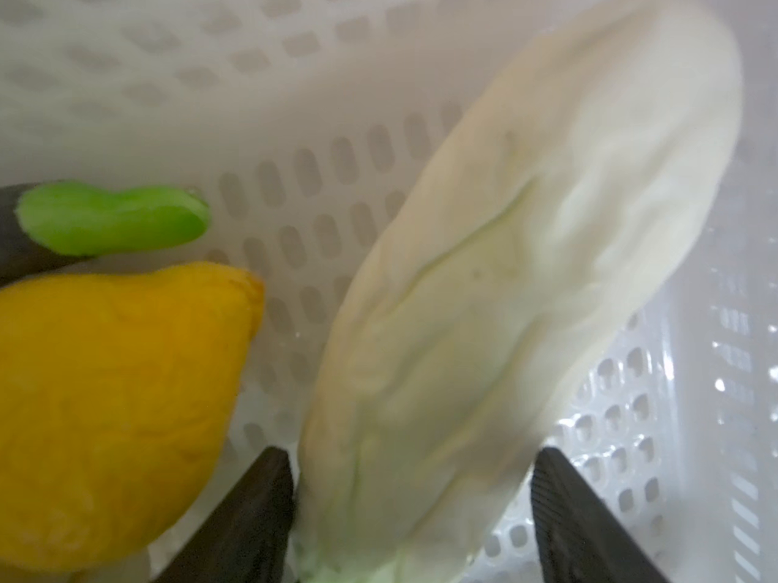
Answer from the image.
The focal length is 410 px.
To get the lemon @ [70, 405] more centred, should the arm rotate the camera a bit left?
yes
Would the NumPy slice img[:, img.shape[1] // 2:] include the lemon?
no
